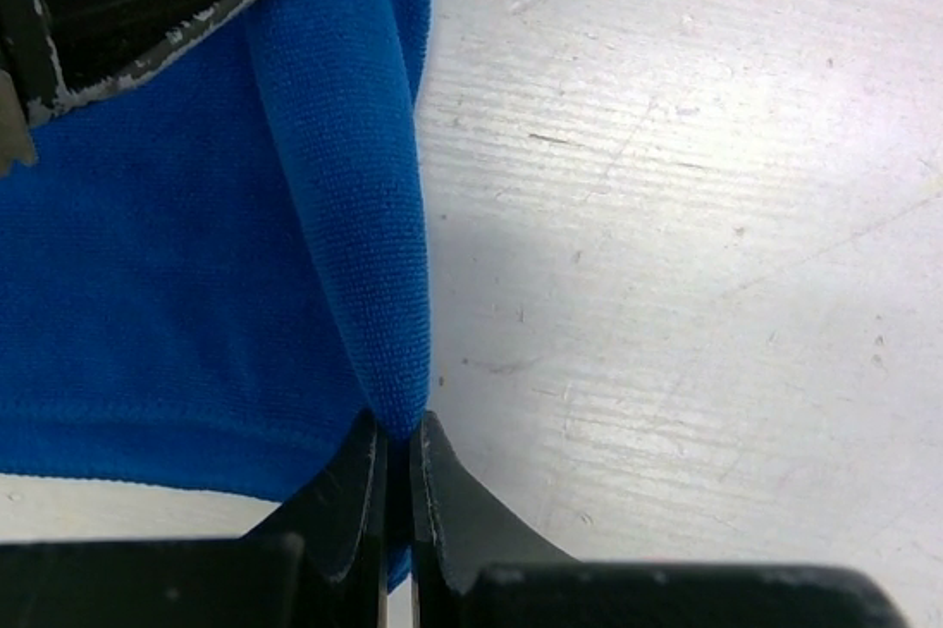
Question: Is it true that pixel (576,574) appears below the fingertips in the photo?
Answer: yes

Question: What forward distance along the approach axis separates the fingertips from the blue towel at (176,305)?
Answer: approximately 38mm

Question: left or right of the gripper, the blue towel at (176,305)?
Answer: left

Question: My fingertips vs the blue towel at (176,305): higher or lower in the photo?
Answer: lower

